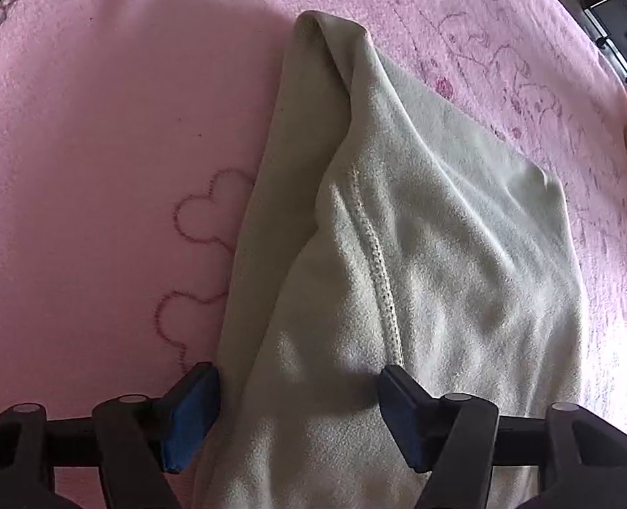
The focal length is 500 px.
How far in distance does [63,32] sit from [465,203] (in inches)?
7.27

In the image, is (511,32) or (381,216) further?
(511,32)

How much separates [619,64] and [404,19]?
2510 millimetres

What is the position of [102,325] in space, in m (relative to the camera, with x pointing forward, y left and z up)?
(0.145, 0.066, -0.023)

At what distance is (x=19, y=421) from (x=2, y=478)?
2.5 centimetres

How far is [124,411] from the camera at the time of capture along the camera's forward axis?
0.325ft

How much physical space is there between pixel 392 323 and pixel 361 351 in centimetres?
1.7

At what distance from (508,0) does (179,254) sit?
0.420 meters

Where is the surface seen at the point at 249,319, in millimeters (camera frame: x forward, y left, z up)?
(168, 22, -22)

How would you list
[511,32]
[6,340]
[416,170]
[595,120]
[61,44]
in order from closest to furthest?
[6,340], [61,44], [416,170], [511,32], [595,120]

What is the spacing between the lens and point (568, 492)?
61 millimetres

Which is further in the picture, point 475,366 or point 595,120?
point 595,120

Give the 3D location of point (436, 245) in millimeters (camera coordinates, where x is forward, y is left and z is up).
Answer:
(205, -52, 4)

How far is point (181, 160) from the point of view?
6.84 inches

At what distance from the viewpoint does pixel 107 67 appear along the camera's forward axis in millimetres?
163

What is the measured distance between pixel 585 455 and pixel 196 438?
0.096 m

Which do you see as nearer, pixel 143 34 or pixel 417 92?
pixel 143 34

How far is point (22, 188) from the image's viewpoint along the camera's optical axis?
0.138m

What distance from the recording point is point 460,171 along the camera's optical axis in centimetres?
24.0

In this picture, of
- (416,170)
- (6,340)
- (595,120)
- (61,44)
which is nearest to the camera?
(6,340)

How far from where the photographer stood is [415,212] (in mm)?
200

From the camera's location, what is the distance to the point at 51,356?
0.134 metres

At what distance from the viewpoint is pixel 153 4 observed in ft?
0.593
